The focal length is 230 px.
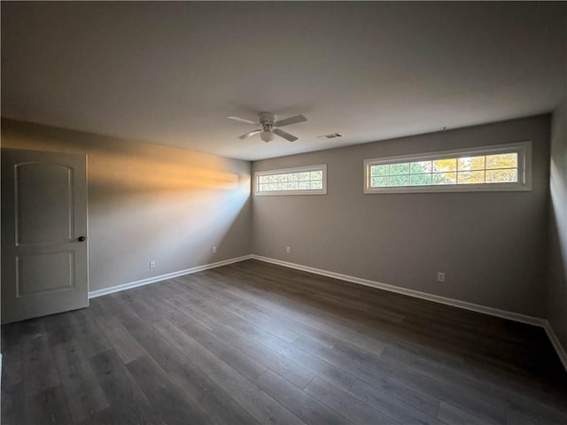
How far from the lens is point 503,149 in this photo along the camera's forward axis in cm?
292

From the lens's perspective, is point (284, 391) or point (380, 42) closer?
point (380, 42)

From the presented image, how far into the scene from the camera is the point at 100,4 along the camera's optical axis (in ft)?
3.96

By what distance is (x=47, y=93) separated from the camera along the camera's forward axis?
7.16 ft

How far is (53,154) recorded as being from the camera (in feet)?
9.64

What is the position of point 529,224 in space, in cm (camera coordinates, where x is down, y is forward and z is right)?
(14, 278, 294)

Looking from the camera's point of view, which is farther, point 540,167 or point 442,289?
point 442,289

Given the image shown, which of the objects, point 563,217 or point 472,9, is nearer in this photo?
point 472,9

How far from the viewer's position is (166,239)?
4.32m

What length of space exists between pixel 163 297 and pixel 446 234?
4.21 metres

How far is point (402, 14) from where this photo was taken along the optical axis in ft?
4.18

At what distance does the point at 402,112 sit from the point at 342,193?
6.15 feet

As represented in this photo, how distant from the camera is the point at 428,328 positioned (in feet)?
8.70

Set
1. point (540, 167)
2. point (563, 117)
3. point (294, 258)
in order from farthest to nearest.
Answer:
point (294, 258)
point (540, 167)
point (563, 117)

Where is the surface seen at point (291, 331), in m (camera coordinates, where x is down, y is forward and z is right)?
(1.33, 2.60, 0.09)

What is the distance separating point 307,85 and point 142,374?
2.84 metres

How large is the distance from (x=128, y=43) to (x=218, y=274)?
12.8 ft

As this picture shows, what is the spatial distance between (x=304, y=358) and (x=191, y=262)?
3.30 meters

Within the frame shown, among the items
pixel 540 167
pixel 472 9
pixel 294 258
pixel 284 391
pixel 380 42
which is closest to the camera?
pixel 472 9

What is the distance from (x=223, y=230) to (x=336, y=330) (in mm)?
3434

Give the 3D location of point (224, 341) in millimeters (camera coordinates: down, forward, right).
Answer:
(1335, 2404, -610)

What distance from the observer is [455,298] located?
3.22 meters

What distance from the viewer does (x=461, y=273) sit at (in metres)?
3.18
